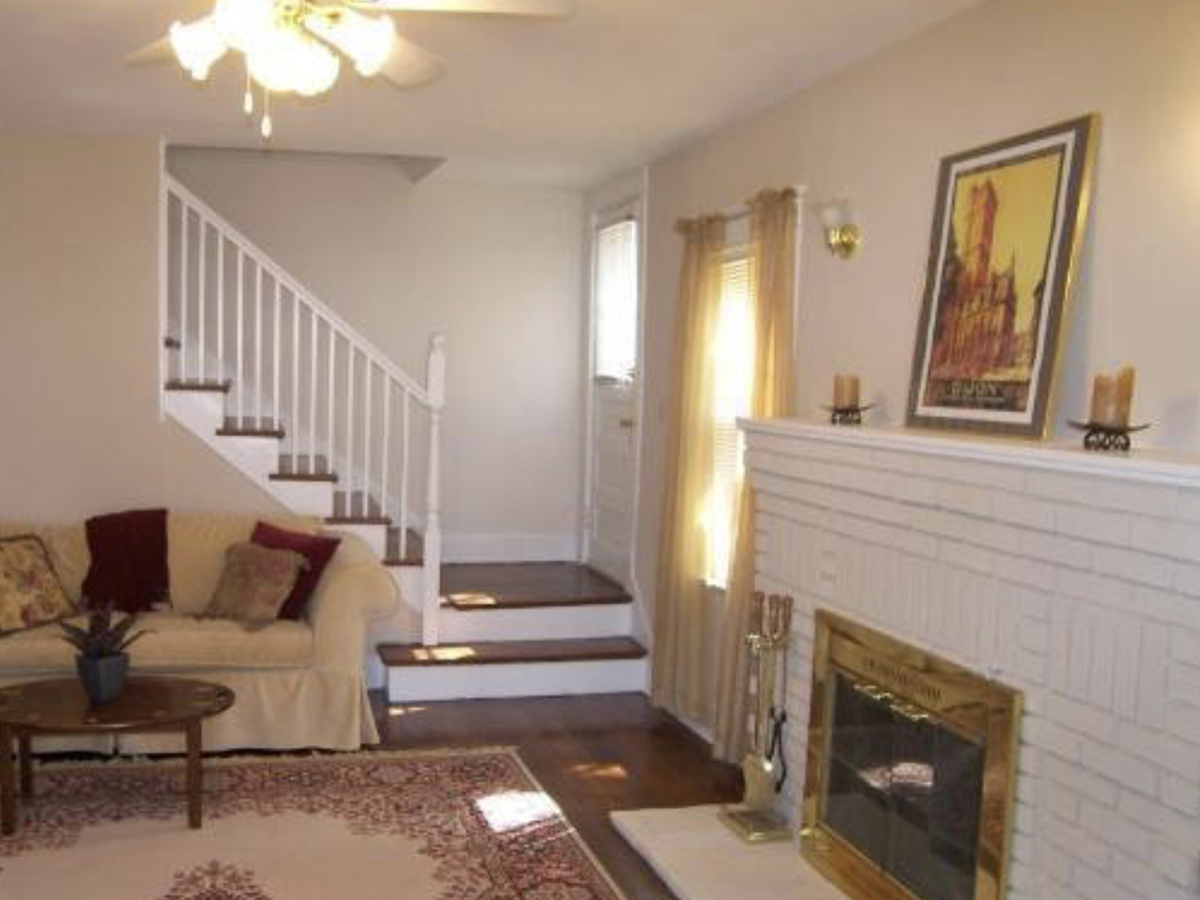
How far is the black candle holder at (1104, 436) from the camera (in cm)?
252.0
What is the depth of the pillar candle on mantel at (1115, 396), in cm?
251.8
